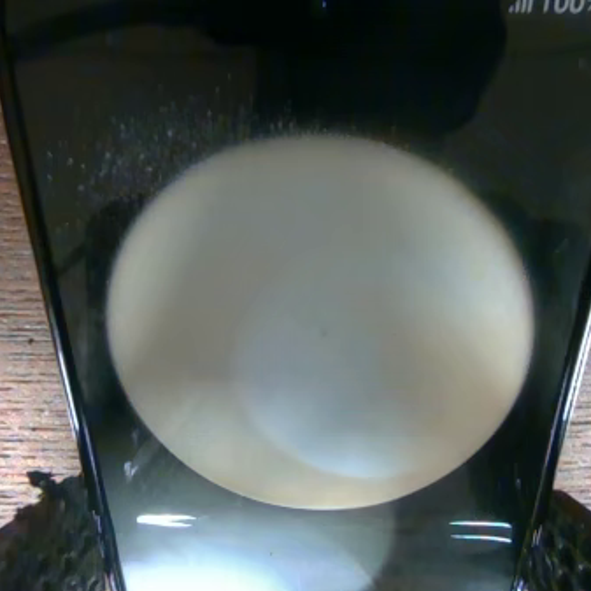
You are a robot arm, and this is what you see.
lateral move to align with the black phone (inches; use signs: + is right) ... -0.5
